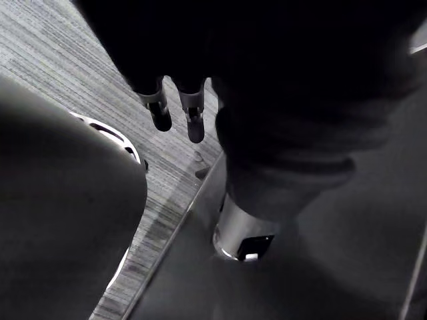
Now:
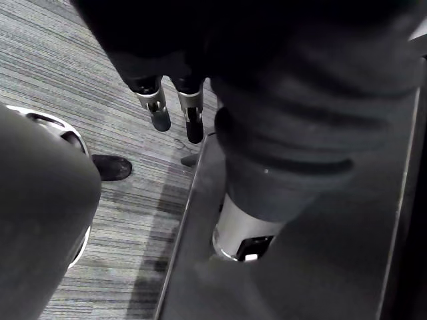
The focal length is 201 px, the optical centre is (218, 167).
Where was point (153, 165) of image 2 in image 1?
[168, 169]
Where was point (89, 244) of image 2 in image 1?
hidden
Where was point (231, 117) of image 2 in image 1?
on the gripper
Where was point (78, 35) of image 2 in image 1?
hidden
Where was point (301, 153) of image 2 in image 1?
on the gripper
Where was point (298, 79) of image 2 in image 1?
on the gripper
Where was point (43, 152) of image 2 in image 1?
moved
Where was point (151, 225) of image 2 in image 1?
[147, 229]
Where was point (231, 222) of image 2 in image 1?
on the gripper
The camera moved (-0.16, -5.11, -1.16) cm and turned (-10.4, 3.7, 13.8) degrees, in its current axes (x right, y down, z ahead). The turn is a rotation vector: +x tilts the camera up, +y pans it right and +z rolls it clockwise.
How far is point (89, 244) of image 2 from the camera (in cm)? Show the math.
Same point in image 1: hidden, so can't triangulate
Depth by eye ≈ 52.6 cm
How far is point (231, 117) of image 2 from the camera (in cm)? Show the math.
Same point in image 1: it moves with the camera, so can't triangulate
Depth by eye ≈ 7.2 cm
